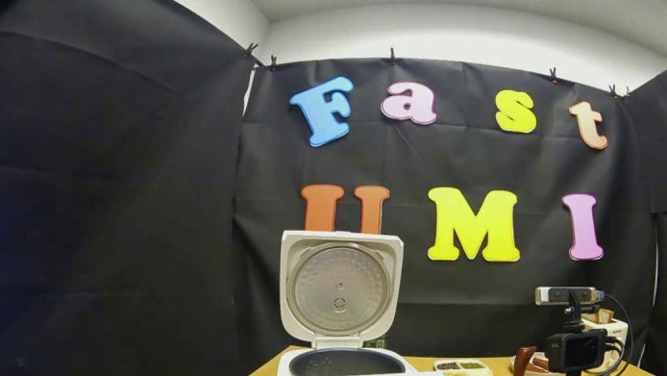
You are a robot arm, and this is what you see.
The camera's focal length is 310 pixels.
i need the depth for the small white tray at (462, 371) The small white tray at (462, 371) sits about 61.6 cm away.
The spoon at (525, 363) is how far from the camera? Close to 25.6 cm.
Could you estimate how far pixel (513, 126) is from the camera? 110.1 cm from the camera.
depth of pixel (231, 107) Somewhere near 114.0 cm.
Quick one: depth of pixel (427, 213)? The depth is 105.8 cm.
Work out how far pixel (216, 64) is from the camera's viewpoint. Maybe 106.3 cm.
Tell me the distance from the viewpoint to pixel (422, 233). I'd say 103.6 cm.
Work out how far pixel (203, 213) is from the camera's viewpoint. Close to 97.2 cm.
